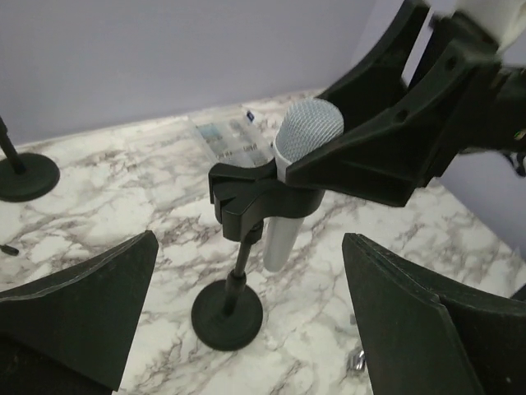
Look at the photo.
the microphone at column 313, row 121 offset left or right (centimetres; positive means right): 4
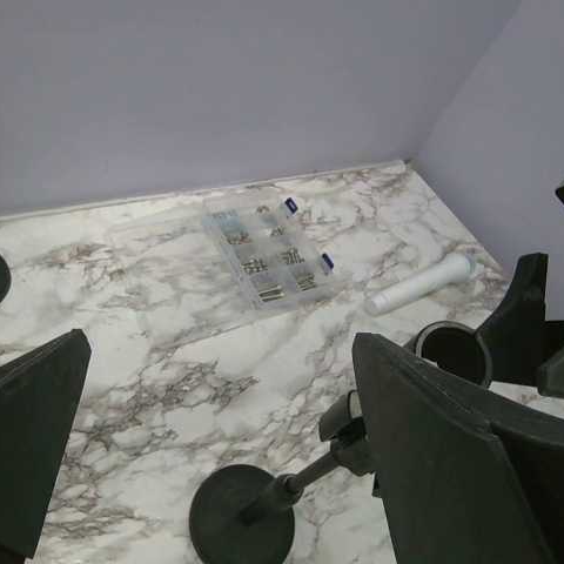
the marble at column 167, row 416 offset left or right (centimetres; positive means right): -8
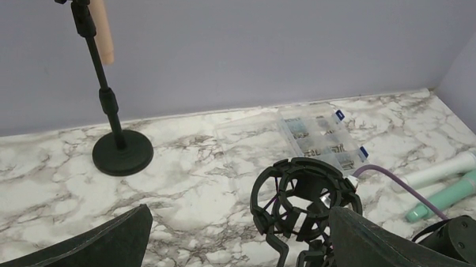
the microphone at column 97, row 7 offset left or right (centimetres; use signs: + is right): -20
